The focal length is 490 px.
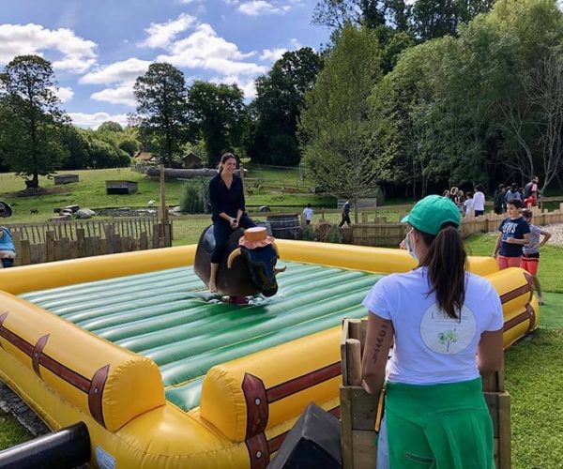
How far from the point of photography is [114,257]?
661 centimetres

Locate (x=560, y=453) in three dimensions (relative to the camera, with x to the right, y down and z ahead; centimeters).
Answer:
(167, 131, 293)

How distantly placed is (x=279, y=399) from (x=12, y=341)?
226 cm

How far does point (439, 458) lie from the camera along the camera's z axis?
5.07ft

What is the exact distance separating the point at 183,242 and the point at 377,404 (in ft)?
40.3

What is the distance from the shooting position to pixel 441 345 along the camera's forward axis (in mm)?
1606

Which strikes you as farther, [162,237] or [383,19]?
[383,19]

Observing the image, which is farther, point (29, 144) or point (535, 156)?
point (29, 144)

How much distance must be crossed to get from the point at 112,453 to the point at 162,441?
0.36 m

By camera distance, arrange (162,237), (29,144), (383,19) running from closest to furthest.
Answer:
(162,237) < (29,144) < (383,19)

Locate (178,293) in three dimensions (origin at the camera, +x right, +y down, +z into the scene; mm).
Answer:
(-1117, 638, 5340)

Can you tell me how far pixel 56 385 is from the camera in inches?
120

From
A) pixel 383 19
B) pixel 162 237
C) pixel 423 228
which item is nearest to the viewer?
pixel 423 228

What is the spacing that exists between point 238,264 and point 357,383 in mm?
3002

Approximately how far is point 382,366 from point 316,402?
4.39ft

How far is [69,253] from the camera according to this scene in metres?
9.59

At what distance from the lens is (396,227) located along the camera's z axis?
12.6 metres

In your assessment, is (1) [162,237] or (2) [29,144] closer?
(1) [162,237]

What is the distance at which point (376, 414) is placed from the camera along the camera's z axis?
1.80 meters

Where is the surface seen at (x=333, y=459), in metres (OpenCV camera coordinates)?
(0.20, 0.87, 1.91)

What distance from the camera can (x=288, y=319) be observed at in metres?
4.27

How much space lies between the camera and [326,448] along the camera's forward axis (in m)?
1.93

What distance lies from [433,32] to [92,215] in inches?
1329
